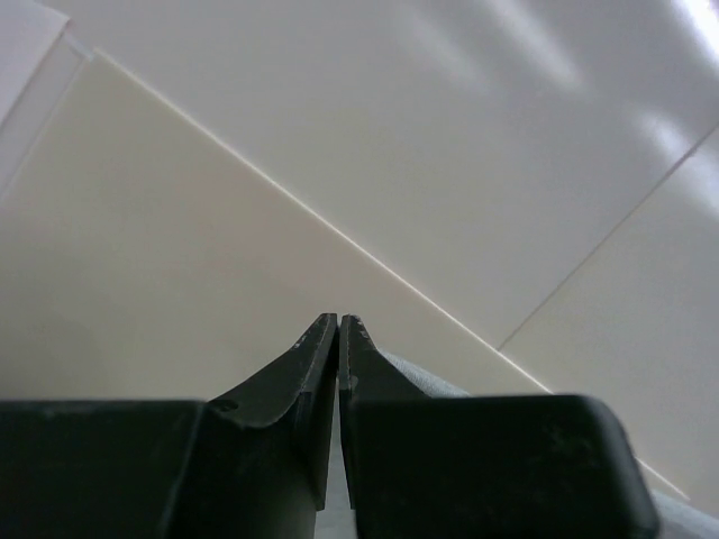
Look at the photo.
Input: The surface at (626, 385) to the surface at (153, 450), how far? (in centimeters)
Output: 77.2 cm
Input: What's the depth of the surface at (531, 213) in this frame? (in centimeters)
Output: 57.6 cm
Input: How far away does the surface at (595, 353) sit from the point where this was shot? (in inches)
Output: 25.1 in
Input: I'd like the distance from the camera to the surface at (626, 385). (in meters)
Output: 0.654 m
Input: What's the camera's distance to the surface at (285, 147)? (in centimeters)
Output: 52.1 cm
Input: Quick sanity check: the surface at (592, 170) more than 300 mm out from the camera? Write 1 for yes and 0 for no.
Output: 1
